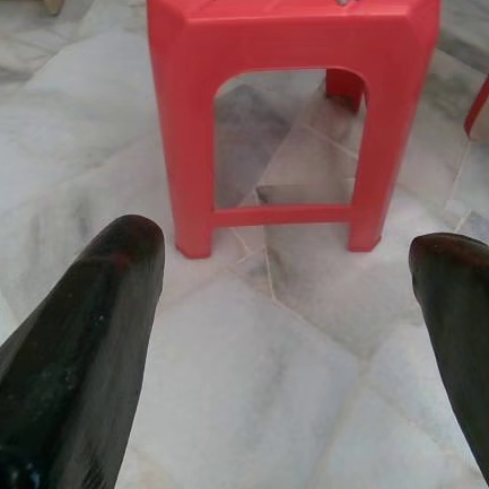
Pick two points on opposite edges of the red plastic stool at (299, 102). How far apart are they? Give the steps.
Actual size: about 26.4 cm
Opposite edges: (158, 102), (417, 102)
Apparent size = 417 - 158 = 259 px
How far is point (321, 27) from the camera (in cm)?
38.2
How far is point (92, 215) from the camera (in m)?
0.790
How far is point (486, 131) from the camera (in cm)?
54.6
